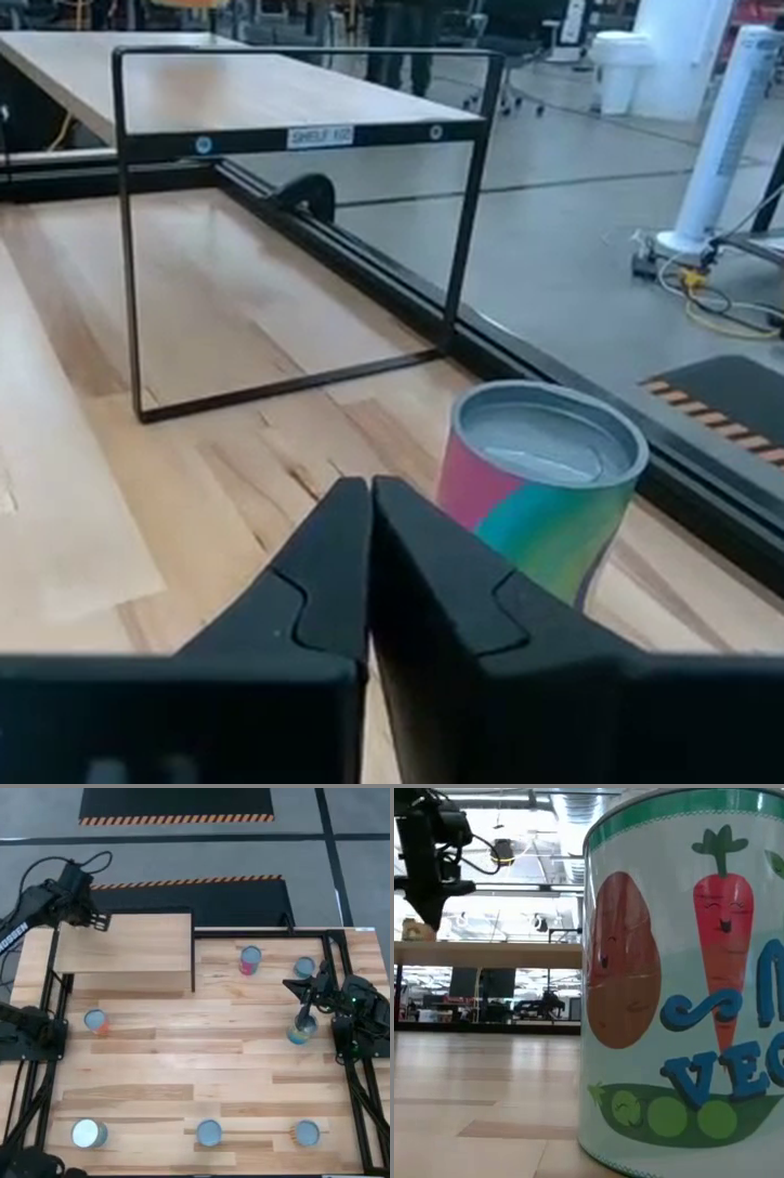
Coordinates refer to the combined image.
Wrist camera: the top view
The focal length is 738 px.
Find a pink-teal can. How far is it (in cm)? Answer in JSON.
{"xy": [538, 484], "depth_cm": 22.2}
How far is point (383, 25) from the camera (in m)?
4.07
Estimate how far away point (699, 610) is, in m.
0.29
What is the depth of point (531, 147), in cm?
426.3
